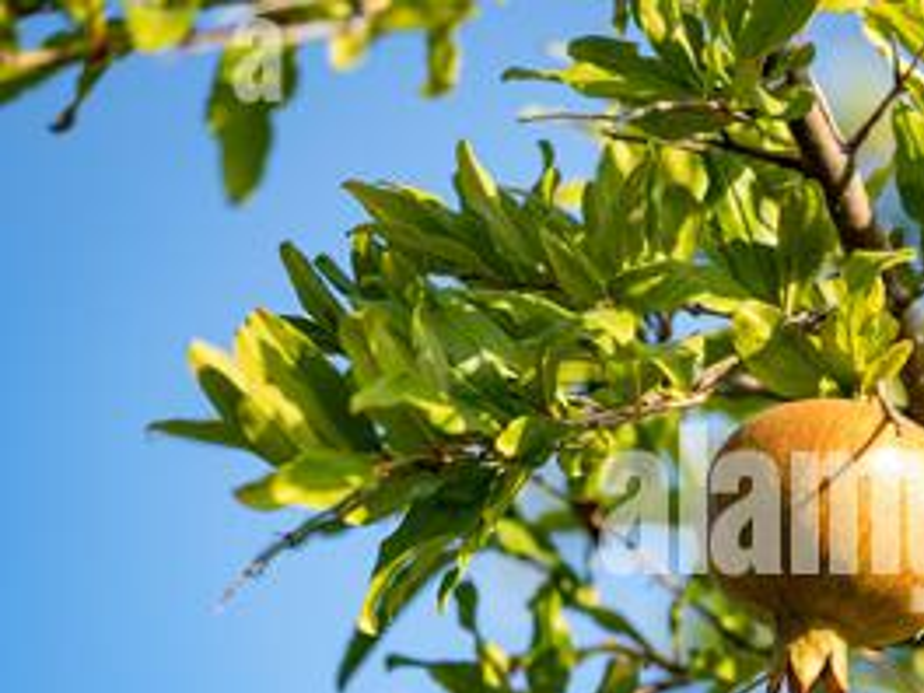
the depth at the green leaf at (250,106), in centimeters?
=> 100.9 cm
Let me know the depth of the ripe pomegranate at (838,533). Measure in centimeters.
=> 96.2 cm
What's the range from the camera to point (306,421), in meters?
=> 0.961 m
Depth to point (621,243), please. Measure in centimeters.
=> 101.3 cm
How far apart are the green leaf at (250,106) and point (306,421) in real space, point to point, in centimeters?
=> 11.0 cm
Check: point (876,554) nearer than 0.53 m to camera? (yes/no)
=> no
